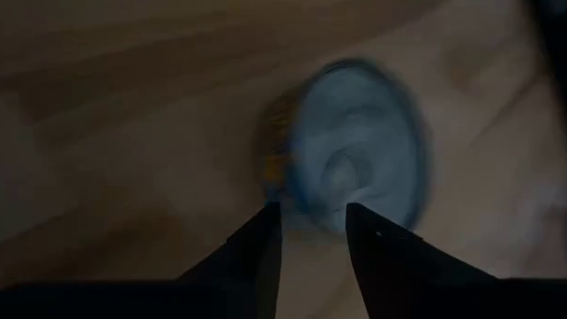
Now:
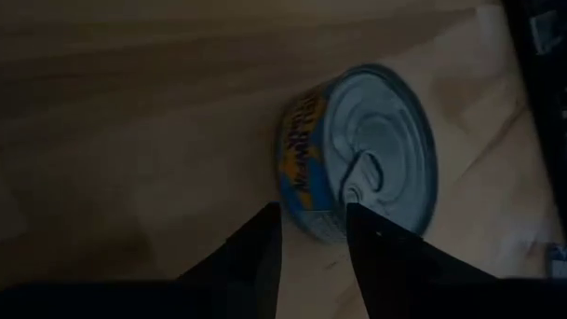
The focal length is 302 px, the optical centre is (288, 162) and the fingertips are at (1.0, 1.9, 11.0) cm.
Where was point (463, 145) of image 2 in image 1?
[473, 113]
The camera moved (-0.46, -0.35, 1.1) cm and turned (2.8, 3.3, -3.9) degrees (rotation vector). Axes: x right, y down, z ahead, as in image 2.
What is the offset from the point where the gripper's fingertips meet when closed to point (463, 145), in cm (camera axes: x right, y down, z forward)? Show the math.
In image 1: (473, 113)
Lens distortion: small
Without the rotation = (473, 113) rotated by (-2.8, -3.3, 3.9) degrees = (451, 141)
Shift in x = 451 - 463 = -12 px
Pixels from centre = 451 - 288 = 163 px
Depth = (focal length * move right - pixels from centre * move ahead) / shift = (302 * (-0.46) - 163 * 1.1) / (-12) = (-138.92 - 179.3) / (-12) = -318.22 / (-12) = 26.5 cm
Right of the camera = (x - centre x) * depth / focal length = (463 - 288) * 26.5 / 302 = 15.4 cm
Down from the camera = (y - centre y) * depth / focal length = (145 - 162) * 26.5 / 302 = -1.5 cm
Offset = (right, down, depth) - fingertips = (15.4, -1.5, 26.5) - (1.0, 1.9, 11.0) = (14.4, -3.4, 15.5) cm
Between the fingers? no
